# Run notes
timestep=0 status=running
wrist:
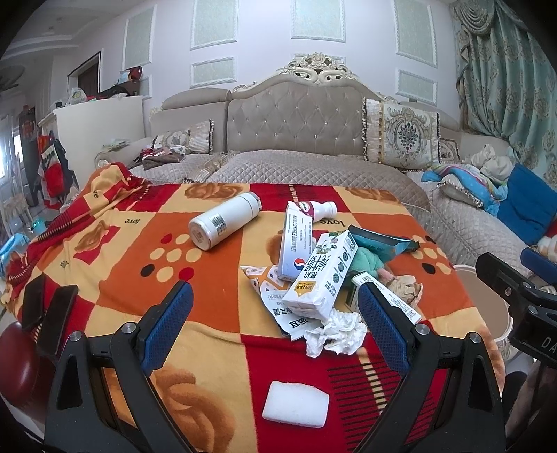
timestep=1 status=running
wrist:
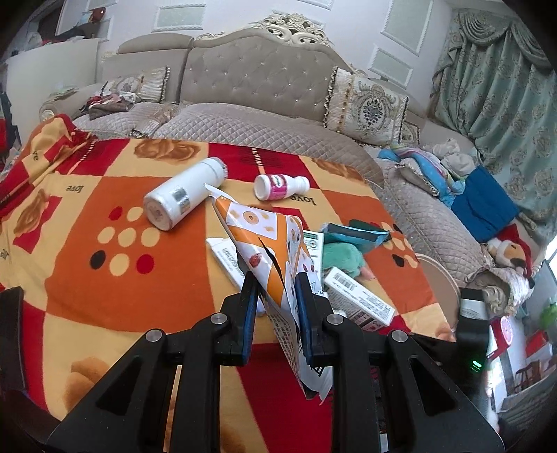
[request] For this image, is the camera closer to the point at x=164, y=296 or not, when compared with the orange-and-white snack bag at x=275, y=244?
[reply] no
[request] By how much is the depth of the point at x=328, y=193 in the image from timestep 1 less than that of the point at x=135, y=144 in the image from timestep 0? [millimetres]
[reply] 1002 mm
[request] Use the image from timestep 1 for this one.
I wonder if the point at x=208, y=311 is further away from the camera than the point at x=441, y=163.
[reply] no
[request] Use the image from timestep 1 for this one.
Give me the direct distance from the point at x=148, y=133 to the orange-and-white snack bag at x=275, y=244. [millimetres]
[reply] 1141 mm
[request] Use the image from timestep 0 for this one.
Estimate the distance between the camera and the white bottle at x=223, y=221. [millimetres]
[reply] 388 mm
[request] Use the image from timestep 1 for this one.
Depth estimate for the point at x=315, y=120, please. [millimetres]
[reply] 1486 mm
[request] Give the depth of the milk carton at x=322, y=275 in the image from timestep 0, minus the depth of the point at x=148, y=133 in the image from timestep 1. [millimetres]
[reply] -665 mm
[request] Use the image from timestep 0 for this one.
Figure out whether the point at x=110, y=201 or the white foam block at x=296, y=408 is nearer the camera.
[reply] the white foam block at x=296, y=408
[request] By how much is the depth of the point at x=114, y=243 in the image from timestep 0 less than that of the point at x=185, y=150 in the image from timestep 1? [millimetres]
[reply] 103 mm
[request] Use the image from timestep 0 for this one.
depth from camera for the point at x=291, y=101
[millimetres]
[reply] 1453 mm
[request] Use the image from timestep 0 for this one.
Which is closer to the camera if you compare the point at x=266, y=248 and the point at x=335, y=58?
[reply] the point at x=266, y=248
